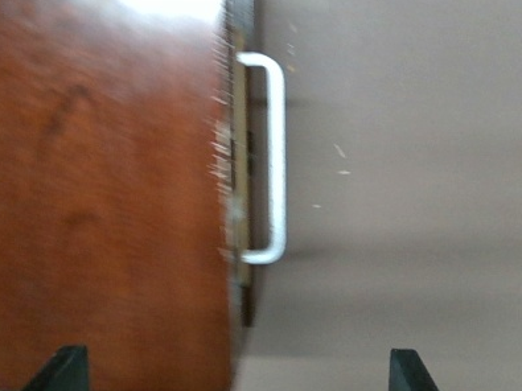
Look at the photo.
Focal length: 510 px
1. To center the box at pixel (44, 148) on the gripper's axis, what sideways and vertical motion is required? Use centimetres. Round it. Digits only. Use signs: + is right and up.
[-15, 6]
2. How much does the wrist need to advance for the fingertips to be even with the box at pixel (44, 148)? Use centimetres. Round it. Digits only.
20
